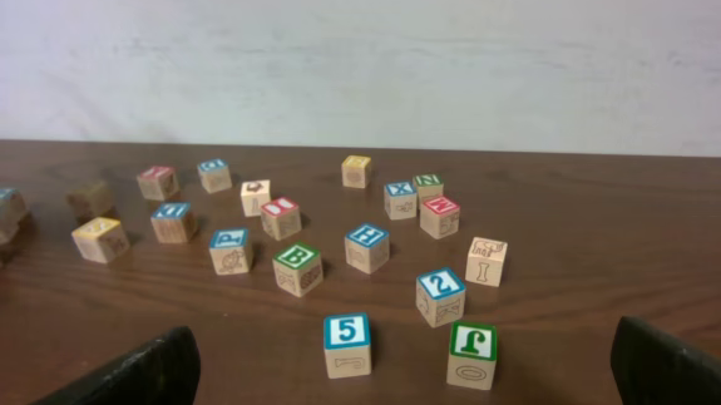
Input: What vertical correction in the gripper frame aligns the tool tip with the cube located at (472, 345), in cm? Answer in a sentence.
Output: The gripper's vertical error to the cube located at (472, 345), expressed in its own frame, is 11.8 centimetres down.
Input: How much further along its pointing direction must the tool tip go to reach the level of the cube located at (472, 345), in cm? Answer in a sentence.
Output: The cube located at (472, 345) lies ahead of the gripper tips, along the gripper axis, by 13.4 centimetres.
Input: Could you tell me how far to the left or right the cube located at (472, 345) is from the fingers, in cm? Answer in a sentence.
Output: The arm's lateral step to align the jaws with the cube located at (472, 345) is 4.8 centimetres right.
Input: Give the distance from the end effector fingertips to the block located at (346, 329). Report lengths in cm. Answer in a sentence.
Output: Measured at the fingertips, my distance to the block located at (346, 329) is 19.1 centimetres.
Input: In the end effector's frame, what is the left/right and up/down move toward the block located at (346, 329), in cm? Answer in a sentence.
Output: The alignment correction needed for the block located at (346, 329) in the gripper's frame is 3.5 centimetres left and 11.6 centimetres down.
